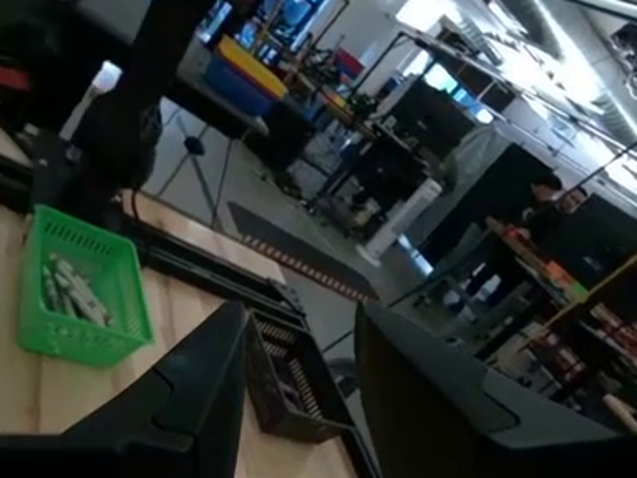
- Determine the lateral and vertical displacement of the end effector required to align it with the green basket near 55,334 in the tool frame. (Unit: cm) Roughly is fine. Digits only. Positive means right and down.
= (-17, 18)
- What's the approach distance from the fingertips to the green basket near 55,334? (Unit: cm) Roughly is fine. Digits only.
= 29
